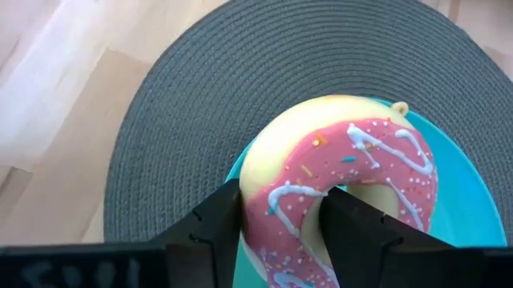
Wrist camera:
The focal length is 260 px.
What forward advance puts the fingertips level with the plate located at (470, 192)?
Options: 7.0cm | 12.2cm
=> 7.0cm
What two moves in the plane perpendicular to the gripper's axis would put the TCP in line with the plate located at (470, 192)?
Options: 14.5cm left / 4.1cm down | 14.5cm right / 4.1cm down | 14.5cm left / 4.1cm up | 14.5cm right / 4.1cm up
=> 14.5cm right / 4.1cm down
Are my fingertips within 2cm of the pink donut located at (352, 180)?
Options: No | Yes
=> No
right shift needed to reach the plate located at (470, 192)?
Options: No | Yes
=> Yes
